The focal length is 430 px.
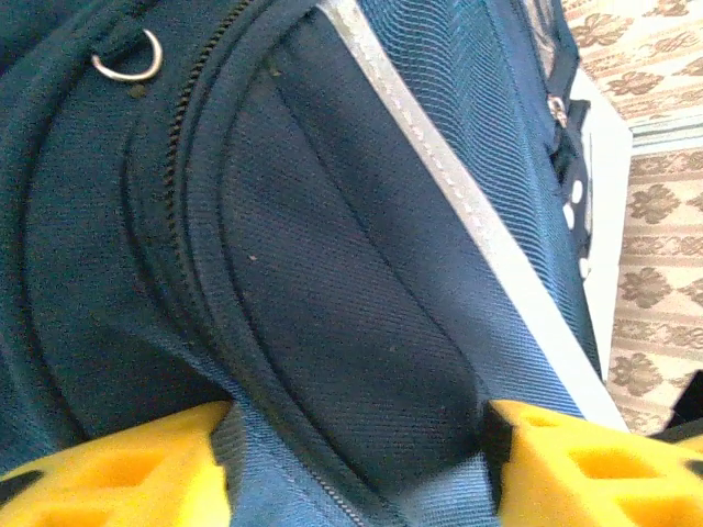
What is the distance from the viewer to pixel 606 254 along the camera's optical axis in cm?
62.6

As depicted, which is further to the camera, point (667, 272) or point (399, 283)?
point (667, 272)

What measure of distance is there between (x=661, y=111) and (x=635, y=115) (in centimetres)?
3.5

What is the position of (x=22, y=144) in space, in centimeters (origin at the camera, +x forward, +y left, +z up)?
(8.3, 6.5, 2.3)

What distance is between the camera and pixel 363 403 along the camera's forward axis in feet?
0.309

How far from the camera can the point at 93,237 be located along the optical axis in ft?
0.284

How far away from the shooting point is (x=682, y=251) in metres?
0.666

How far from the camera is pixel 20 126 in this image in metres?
0.082

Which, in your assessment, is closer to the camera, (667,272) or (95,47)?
(95,47)

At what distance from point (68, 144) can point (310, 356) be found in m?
0.066

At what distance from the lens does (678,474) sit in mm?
60

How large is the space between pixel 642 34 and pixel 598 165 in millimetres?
161

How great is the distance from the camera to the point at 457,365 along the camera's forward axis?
10.4 centimetres

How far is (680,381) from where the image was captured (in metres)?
0.637

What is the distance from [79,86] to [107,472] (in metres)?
0.075

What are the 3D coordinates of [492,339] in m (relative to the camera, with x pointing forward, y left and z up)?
(0.109, -0.035, -0.019)
